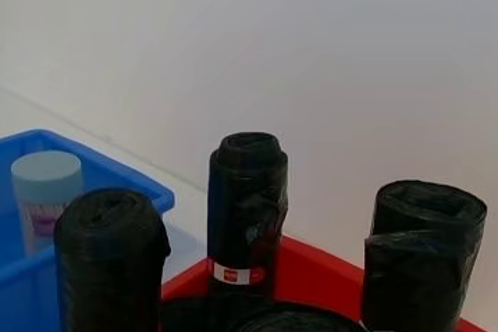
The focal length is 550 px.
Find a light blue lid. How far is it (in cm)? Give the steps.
Position in the image: (47, 178)
Endpoints: (13, 177), (81, 177)
Size in pixels = 81 - 13 = 68 px
Physical size ≈ 4.7 cm
Distance = focal length × physical size / size in pixels = 550 × 4.7 / 68 = 38.0 cm
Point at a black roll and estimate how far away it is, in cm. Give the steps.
Position in the image: (422, 247)
Endpoints: (365, 266), (465, 291)
Size in pixels = √((465 - 365)² + (291 - 266)²) = 103 px
Physical size ≈ 4.4 cm
Distance = focal length × physical size / size in pixels = 550 × 4.4 / 103 = 23.5 cm
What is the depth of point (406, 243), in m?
0.223
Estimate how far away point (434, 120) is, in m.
0.384
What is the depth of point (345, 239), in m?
0.472
